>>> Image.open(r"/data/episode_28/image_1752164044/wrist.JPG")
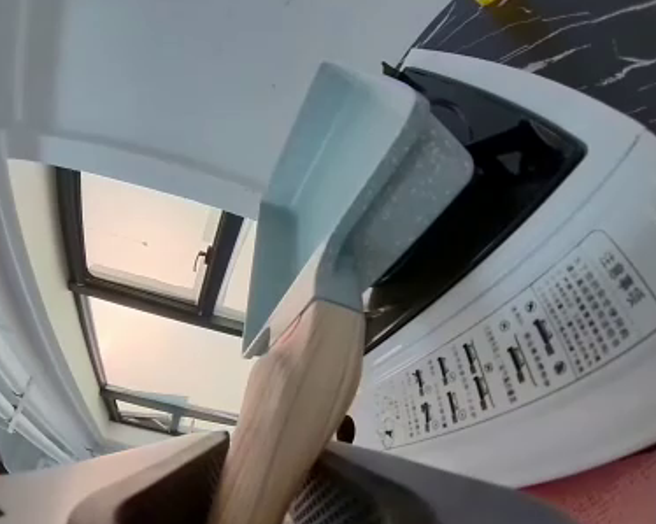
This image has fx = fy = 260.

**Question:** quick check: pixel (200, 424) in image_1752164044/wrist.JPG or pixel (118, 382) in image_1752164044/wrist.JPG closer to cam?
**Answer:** Pixel (118, 382) in image_1752164044/wrist.JPG

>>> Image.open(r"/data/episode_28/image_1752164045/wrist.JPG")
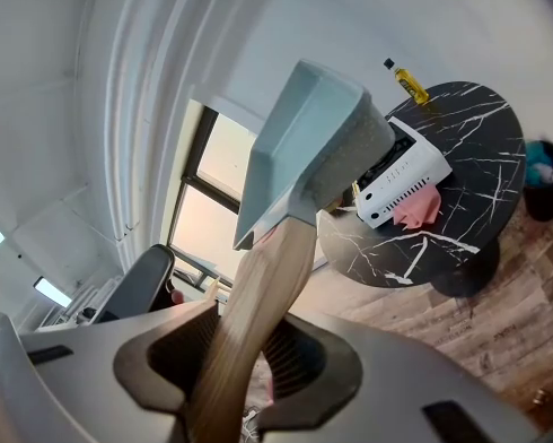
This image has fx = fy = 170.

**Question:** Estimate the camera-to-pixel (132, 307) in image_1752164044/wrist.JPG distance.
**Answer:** 1.32 m

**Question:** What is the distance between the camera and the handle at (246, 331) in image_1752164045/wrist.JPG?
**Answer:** 0.07 m

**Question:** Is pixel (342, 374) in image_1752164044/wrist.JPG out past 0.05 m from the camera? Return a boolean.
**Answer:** True

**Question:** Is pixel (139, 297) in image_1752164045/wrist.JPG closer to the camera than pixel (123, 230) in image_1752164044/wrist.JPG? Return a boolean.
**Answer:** True

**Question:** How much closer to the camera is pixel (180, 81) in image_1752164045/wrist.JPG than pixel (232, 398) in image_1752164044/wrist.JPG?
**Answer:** 1.43 m

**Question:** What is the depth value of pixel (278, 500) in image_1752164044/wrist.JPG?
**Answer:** 0.06 m

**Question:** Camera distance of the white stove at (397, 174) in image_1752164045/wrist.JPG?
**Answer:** 0.38 m

